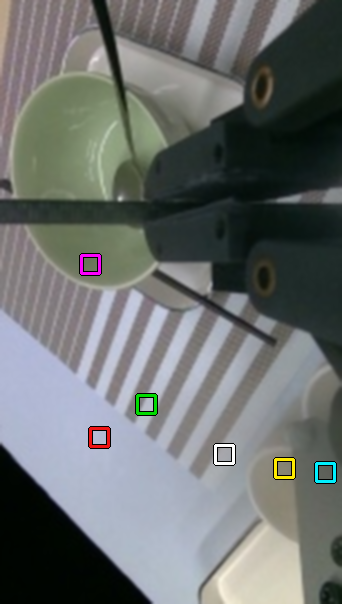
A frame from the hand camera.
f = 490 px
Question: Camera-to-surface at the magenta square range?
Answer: 29.8 cm

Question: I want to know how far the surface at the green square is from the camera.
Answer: 39.4 cm

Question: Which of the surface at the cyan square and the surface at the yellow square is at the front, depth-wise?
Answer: the surface at the cyan square

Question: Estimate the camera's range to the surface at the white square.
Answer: 36.5 cm

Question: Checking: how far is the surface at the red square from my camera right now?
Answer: 44.2 cm

